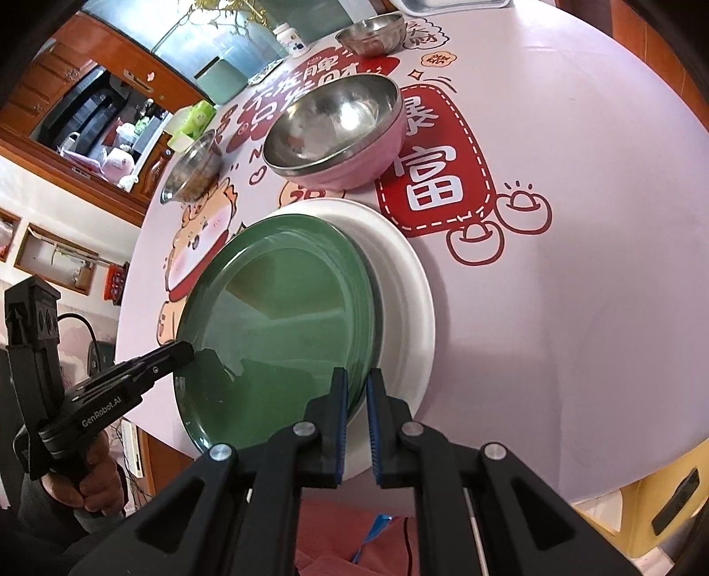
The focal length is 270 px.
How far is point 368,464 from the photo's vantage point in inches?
5.65

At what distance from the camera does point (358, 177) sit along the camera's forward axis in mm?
181

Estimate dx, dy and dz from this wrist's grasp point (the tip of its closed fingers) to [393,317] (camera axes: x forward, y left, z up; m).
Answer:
(0.033, -0.021, 0.029)

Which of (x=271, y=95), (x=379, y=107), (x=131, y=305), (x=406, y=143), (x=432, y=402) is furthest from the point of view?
(x=131, y=305)

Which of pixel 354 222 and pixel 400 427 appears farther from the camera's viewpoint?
pixel 354 222

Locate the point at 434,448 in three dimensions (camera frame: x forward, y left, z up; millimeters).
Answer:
(67, -22, -40)

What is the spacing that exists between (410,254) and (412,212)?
0.048m

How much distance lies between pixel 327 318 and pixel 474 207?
128 mm

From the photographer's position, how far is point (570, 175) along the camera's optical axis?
140 millimetres

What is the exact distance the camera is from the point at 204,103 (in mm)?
491

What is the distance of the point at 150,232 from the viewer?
1.543ft

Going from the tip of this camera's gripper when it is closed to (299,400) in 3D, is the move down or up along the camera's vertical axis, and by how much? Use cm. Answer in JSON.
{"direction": "down", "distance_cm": 2.1}

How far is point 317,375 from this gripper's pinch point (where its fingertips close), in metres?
0.034

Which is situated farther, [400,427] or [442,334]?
[442,334]

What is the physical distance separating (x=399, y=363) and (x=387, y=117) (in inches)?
6.22

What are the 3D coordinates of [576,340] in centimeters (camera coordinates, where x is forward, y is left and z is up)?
(12.2, -13.2, -2.1)

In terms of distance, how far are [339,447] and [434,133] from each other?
249mm

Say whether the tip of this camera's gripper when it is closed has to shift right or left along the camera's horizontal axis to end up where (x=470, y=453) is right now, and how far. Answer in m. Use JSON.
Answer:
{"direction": "right", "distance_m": 0.034}

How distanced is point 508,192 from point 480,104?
117 millimetres

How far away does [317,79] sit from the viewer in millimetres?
334

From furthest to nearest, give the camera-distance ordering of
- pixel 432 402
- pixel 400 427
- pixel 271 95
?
pixel 271 95 > pixel 432 402 > pixel 400 427

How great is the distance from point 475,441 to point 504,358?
52 millimetres

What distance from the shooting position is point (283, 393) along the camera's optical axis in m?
0.163

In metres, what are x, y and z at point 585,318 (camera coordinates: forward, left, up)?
(0.122, -0.140, -0.008)

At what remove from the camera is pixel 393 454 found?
0.070 m

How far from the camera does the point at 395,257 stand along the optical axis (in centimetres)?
16.9

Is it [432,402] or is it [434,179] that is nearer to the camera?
[432,402]
